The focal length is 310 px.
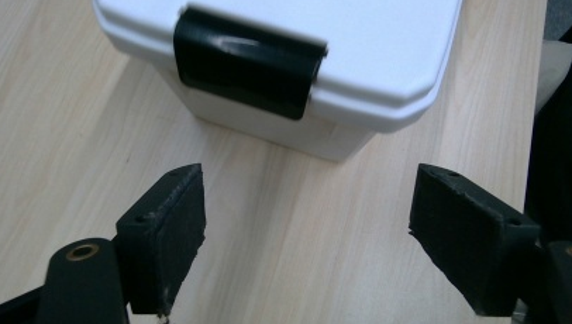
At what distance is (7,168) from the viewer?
27.5 cm

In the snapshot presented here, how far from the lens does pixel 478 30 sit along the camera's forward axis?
1.012 ft

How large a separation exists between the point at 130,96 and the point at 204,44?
0.191 meters

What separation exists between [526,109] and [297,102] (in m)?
0.263

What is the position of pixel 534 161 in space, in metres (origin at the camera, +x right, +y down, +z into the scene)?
(0.270, -0.001, 0.333)

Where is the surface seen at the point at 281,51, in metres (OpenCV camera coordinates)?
(-0.002, -0.049, 0.135)

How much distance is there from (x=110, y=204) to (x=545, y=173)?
0.428m

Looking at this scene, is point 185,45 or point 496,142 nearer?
point 185,45

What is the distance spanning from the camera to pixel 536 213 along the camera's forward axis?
327 millimetres

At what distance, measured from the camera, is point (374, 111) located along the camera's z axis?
0.455ft

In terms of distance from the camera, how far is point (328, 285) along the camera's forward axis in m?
0.247

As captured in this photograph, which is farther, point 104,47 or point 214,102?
point 104,47

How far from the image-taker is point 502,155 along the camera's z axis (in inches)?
10.80

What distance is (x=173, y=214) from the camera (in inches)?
2.99

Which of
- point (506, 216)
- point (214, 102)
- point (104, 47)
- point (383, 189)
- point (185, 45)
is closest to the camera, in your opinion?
point (506, 216)

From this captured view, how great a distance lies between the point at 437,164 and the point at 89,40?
362 millimetres

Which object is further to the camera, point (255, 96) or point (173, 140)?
point (173, 140)

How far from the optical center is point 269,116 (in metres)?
0.214

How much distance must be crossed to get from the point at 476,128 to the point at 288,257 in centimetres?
20.6

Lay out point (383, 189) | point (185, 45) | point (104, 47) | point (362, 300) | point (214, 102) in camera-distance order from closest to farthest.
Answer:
point (185, 45) → point (214, 102) → point (362, 300) → point (383, 189) → point (104, 47)

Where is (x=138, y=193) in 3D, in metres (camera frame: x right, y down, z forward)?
(-0.130, 0.028, 0.266)

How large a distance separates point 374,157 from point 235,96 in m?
0.162

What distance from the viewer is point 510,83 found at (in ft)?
0.960
